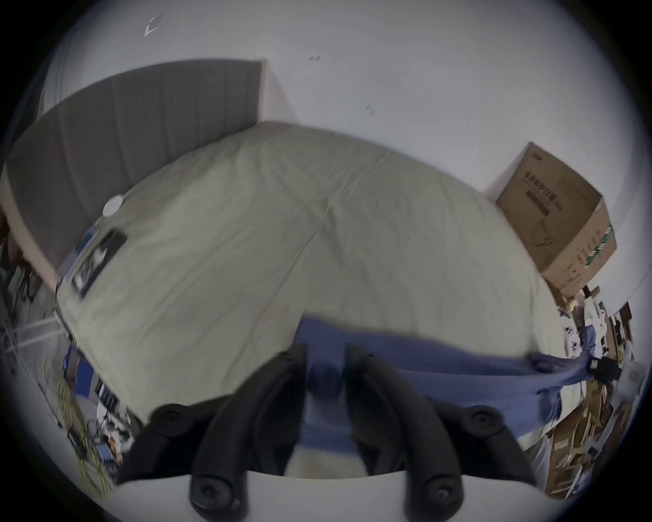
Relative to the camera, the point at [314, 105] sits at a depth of 79.1 cm.
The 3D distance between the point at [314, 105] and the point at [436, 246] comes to 93.0 cm.
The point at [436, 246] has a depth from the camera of 37.6 cm.
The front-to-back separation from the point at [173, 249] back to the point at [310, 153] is 32.8 cm.
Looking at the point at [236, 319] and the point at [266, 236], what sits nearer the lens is the point at [236, 319].
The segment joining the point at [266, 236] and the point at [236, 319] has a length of 14.5 cm.
